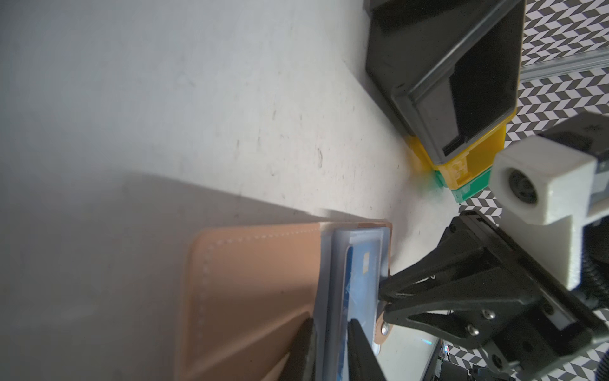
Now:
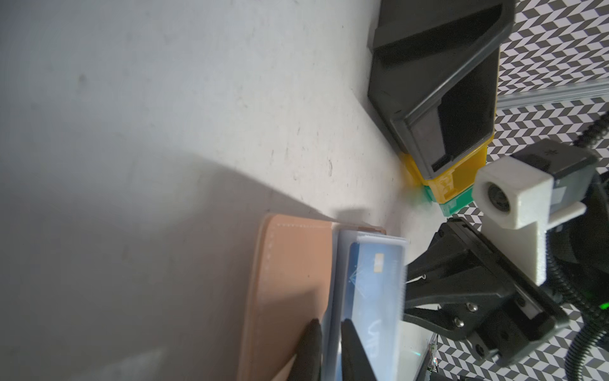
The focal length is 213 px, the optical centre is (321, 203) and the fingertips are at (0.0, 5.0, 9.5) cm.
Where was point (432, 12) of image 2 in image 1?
out of view
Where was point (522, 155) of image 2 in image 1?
[554, 133]
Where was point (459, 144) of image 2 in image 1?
[475, 122]
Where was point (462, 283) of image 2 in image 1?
[476, 287]
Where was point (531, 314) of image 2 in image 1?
[561, 324]
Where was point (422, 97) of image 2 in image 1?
[429, 66]
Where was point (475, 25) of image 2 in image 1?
out of view
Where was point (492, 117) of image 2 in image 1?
[515, 88]
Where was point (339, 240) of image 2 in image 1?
[333, 241]
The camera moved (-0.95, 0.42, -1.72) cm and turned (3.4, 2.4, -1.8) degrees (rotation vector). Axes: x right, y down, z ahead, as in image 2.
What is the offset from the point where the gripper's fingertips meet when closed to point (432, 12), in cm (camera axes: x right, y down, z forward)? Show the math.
Same point in image 1: out of view, so can't triangulate
Depth by eye ≈ 13.4 cm
Right of the camera ≈ 6.9 cm
Down from the camera ≈ -11.3 cm
From the fingertips = (right, down, depth) - fingertips = (6.9, -11.3, 13.4) - (0.0, 5.0, 9.5) = (6.9, -16.3, 3.9) cm
If I closed now, would that point be between the fingertips? no
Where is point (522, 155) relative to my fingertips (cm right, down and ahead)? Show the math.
Same point in image 1: (554, 133)
Lens distortion: small
Without the rotation = (554, 133) rotated by (-3.4, -2.4, 1.8) degrees = (534, 156)
Disparity in x = 534 - 522 = 12 px
Pixels from centre = 534 - 321 = 213 px
Depth = (focal length * move right - pixels from centre * move ahead) / disparity = (213 * (-0.95) - 213 * (-1.72)) / 12 = (-202.35 - (-366.36)) / 12 = 164.01 / 12 = 13.7 cm
Right of the camera = (x - centre x) * depth / focal length = (522 - 321) * 13.7 / 213 = 12.9 cm
Down from the camera = (y - centre y) * depth / focal length = (155 - 203) * 13.7 / 213 = -3.1 cm
From the fingertips = (right, down, depth) - fingertips = (12.9, -3.1, 13.7) - (0.0, 5.0, 9.5) = (12.9, -8.1, 4.2) cm
If I closed now, would that point be between the fingertips? no
